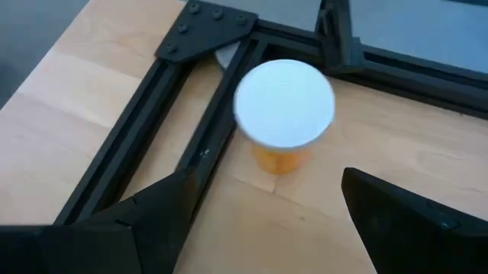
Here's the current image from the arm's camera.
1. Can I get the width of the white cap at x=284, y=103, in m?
It's about 0.045 m across.
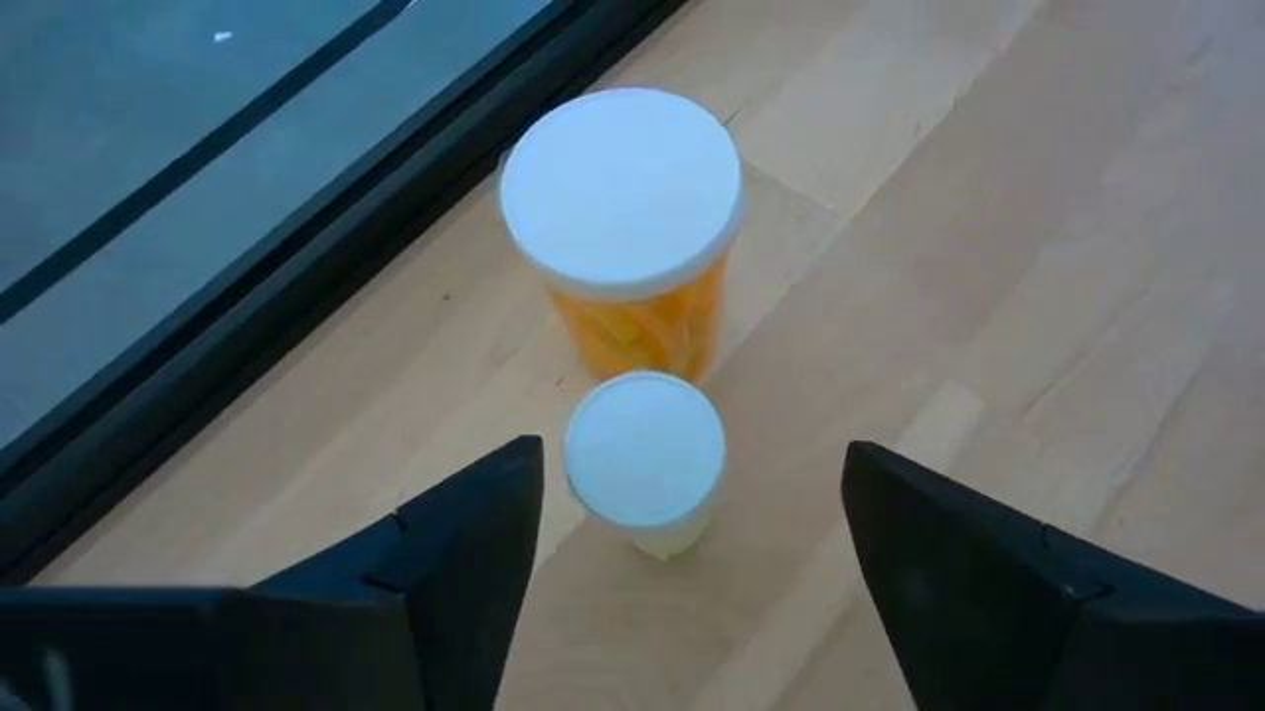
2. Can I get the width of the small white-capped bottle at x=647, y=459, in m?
It's about 0.027 m across.
